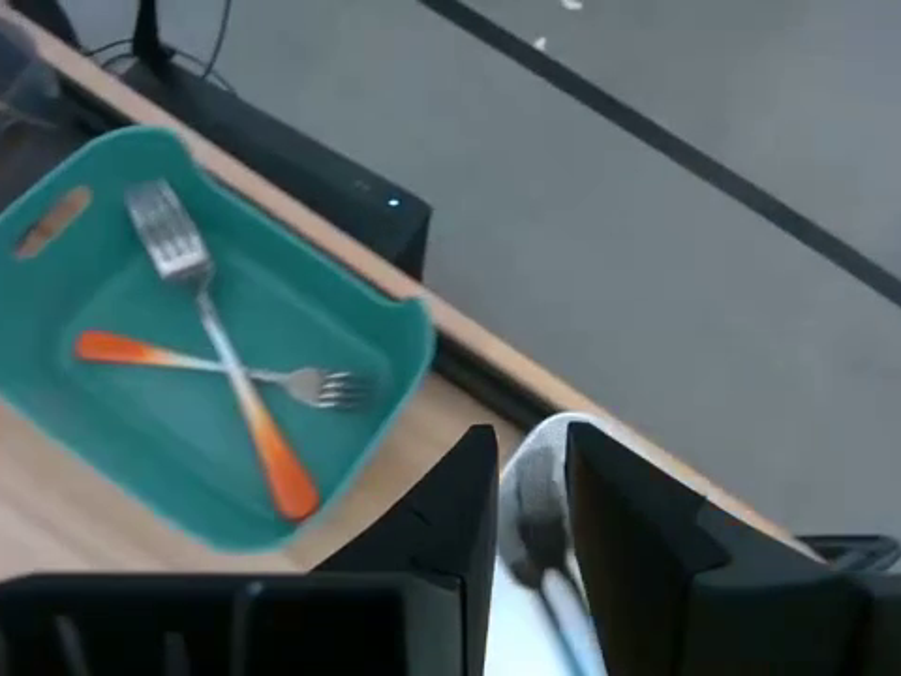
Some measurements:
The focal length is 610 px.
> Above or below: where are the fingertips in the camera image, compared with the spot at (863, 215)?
below
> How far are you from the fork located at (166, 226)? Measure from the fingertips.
310 millimeters
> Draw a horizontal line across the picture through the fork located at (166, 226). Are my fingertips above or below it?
below
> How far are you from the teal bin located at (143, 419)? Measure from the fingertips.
301 millimeters
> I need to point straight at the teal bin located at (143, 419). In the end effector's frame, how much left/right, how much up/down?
left 197 millimeters; down 103 millimeters
